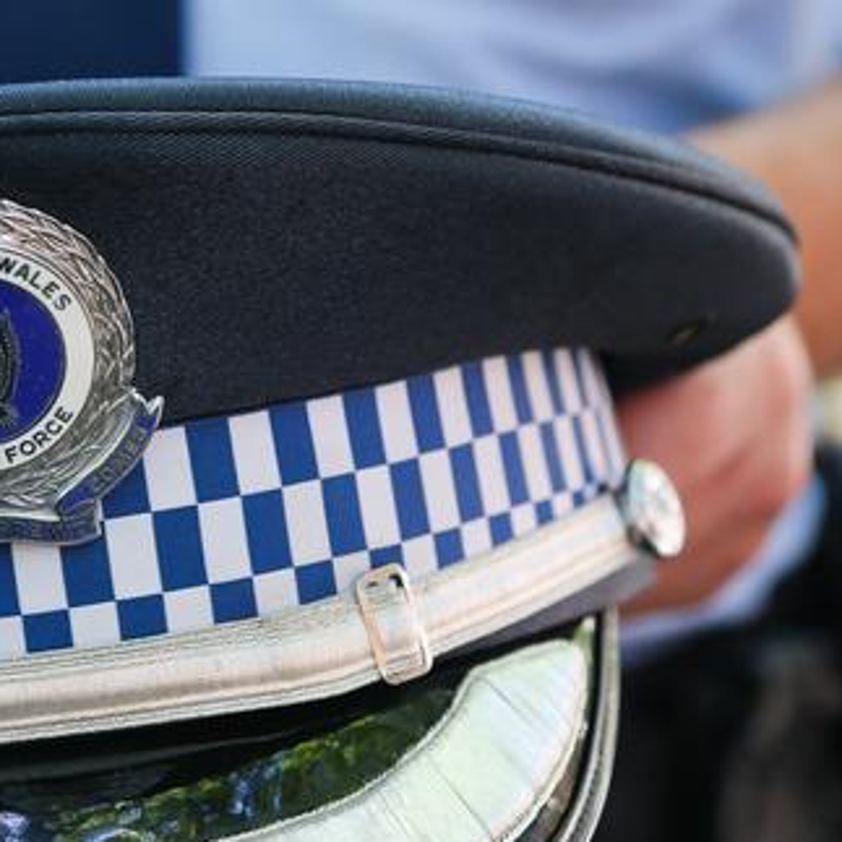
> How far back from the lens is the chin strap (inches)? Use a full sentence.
The estimated depth of the chin strap from the camera is 16.3 inches.
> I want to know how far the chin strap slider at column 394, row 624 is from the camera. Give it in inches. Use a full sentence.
From the viewpoint of this photo, the chin strap slider at column 394, row 624 is 16.6 inches away.
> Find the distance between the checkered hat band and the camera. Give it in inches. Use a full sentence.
The checkered hat band has a depth from the camera of 16.6 inches.
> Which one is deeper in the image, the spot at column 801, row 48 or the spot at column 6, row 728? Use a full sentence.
Comparing the spot at column 6, row 728 with the spot at column 801, row 48, the object at greater depth is the spot at column 801, row 48.
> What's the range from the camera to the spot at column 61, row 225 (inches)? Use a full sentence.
In this image, the depth of the spot at column 61, row 225 is roughly 15.9 inches.
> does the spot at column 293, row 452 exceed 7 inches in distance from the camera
Yep
